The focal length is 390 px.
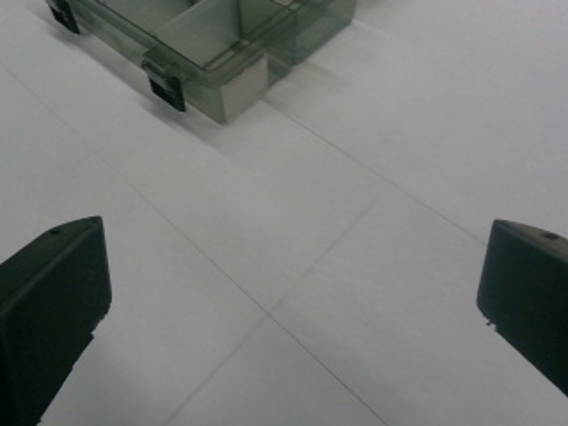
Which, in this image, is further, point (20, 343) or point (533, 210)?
point (533, 210)

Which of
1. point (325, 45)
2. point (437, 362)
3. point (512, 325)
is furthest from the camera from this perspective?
point (325, 45)

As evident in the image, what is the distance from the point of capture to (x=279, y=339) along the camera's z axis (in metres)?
0.17

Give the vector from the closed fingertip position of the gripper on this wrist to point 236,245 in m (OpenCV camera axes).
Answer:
(-0.024, 0.010, 0.077)

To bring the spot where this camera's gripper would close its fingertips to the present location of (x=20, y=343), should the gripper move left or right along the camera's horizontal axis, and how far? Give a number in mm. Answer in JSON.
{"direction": "left", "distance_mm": 43}

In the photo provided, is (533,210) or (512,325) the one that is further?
(533,210)

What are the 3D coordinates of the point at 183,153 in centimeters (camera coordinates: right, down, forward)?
(-5.7, -3.4, 21.7)

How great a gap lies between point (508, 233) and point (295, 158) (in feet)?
0.45

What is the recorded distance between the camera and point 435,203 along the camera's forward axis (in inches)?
7.80

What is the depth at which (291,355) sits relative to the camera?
0.17 m

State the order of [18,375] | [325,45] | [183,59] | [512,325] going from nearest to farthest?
[18,375] → [512,325] → [183,59] → [325,45]

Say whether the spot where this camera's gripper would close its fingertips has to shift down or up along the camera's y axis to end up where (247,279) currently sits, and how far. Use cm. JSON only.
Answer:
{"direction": "down", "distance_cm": 2.5}

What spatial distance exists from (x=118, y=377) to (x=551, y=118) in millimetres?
258

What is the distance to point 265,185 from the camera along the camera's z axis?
205 millimetres

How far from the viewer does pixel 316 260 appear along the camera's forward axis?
18.5 centimetres

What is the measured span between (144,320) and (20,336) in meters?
0.12

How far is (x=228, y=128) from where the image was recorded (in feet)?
0.73

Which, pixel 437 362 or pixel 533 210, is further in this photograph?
pixel 533 210

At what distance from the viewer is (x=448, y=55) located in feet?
0.81

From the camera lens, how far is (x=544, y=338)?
7.9 centimetres

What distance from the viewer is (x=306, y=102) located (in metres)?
0.23

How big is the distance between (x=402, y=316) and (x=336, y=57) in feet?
0.54

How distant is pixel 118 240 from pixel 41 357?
0.14 metres

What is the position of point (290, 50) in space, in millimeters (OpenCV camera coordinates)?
(3, -94, 224)

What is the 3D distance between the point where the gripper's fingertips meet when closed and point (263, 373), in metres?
0.08

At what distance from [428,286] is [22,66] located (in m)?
0.29

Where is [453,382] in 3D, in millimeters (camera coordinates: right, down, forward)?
(68, 68, 159)
